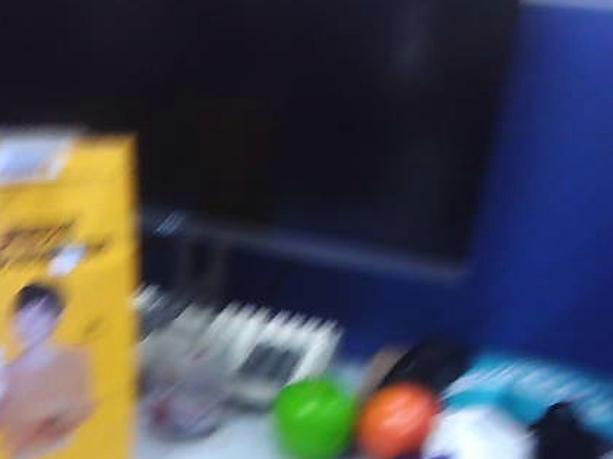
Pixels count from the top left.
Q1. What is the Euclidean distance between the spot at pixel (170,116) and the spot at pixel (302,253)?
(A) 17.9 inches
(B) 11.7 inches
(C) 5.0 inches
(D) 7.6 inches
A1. D

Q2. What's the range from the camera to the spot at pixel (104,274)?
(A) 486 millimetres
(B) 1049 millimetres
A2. A

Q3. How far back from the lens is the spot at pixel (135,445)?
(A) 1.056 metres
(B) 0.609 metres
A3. B

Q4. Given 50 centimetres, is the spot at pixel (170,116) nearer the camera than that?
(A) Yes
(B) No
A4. B

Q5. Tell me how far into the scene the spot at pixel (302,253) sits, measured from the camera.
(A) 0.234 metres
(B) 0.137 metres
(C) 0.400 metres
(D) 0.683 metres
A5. D

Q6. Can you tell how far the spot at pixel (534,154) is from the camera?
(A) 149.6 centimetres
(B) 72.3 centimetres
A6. B

